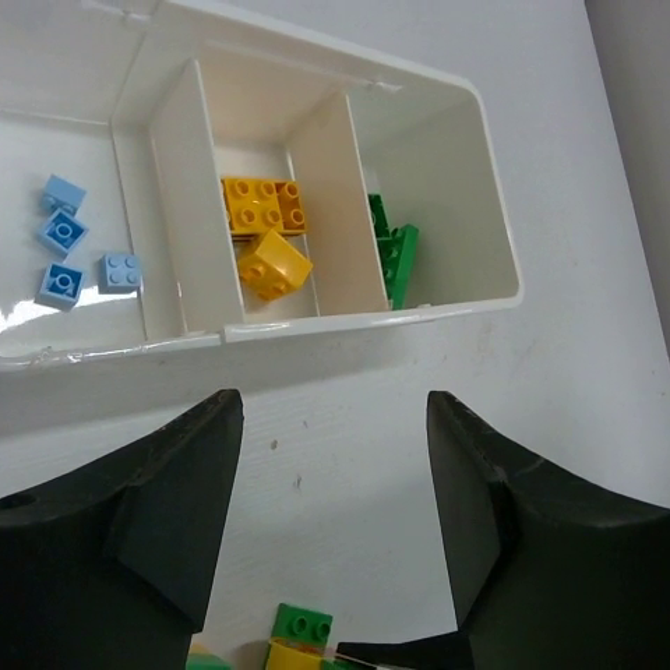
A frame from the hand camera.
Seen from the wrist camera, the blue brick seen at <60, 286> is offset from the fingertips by 0.129 meters left.
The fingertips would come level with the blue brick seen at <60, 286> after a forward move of 0.091 meters.
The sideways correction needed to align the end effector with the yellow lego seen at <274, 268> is 0.040 meters left.
